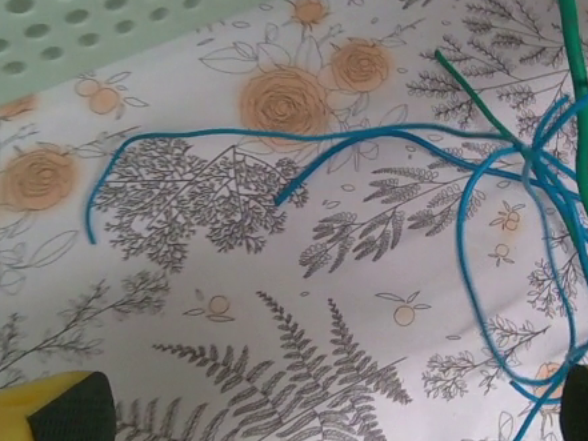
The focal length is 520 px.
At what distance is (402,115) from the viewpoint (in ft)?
0.77

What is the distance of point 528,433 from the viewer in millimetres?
197

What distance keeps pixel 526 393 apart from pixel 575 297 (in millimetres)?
47

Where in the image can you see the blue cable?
(467, 231)

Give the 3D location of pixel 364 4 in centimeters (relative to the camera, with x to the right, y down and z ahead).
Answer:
(3.5, -10.6, 25.0)

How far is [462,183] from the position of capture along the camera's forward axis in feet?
0.74

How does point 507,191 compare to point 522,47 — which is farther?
point 522,47

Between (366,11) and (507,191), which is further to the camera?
(366,11)

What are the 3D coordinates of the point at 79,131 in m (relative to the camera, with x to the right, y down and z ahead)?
(-0.090, -0.038, 0.223)

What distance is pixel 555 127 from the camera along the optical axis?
23.3 centimetres

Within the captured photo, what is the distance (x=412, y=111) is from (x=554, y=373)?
4.98 inches

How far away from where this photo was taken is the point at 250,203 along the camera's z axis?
21.8cm

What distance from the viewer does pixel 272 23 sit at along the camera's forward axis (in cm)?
24.4

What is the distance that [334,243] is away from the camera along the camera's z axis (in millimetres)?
215

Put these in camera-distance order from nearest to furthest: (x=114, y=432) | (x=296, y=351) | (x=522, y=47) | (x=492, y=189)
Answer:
(x=114, y=432)
(x=296, y=351)
(x=492, y=189)
(x=522, y=47)

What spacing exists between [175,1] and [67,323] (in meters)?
0.13

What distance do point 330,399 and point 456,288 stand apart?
2.67 inches

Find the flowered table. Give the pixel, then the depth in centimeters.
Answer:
(230, 415), 19.4 centimeters

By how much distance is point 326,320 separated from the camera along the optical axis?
0.674 feet
